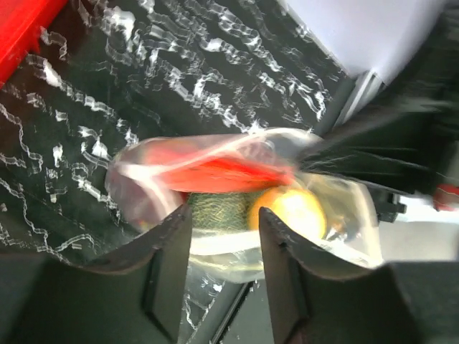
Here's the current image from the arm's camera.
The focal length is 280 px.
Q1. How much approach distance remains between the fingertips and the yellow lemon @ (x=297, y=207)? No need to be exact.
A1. Still 5 cm.

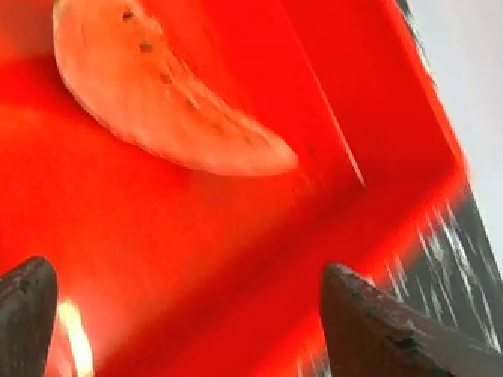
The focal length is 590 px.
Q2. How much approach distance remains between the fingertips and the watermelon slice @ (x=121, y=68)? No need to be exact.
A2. Still 14 cm.

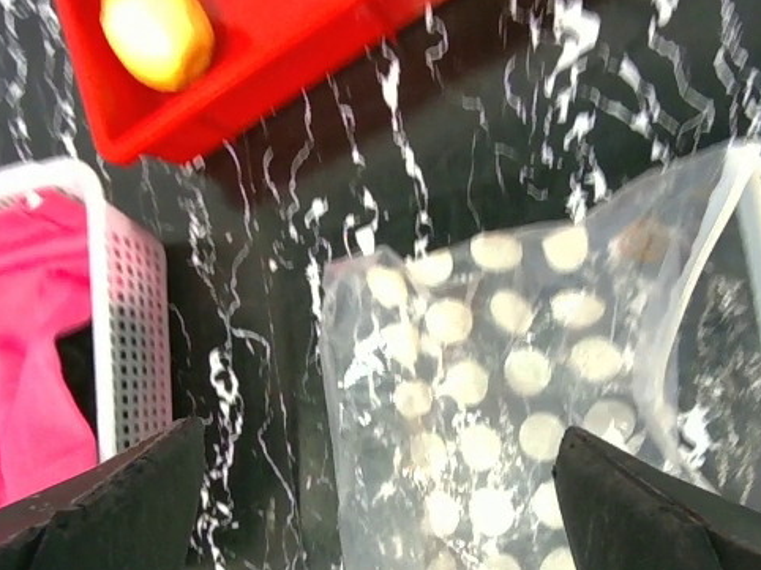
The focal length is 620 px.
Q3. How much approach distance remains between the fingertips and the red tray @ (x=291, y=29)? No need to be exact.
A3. Still 32 cm.

